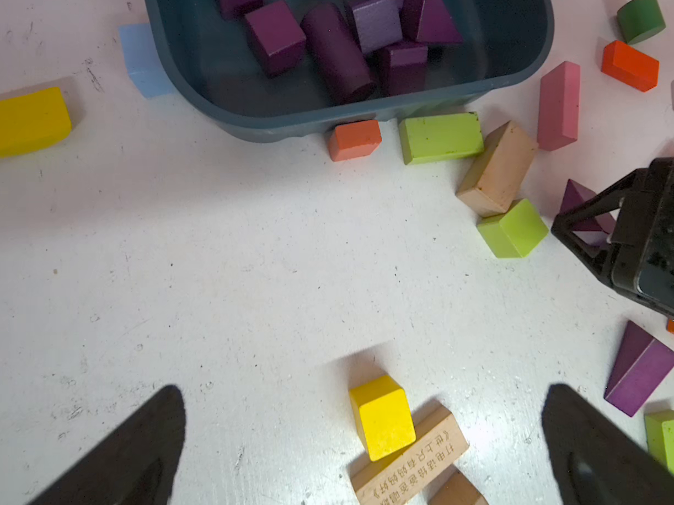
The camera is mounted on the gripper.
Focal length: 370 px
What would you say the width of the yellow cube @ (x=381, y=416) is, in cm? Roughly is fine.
3 centimeters

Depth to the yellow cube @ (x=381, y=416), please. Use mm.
213 millimeters

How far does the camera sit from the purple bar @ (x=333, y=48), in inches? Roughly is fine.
10 inches

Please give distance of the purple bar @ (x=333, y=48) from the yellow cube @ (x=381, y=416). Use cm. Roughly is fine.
21 centimeters

